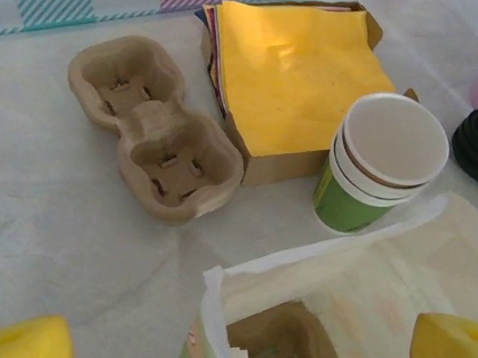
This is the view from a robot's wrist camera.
1. In standard image coordinates, is the x value of the bag @ (x=392, y=271) less than half the image width?
No
2. If something struck the takeout coffee @ (x=381, y=162) on its left as seen in the photo, would the takeout coffee @ (x=381, y=162) move toward the edge or the middle of the frame?
The edge
3. Is a small rightward camera yaw a good way to centre the takeout coffee @ (x=381, y=162)?
Yes
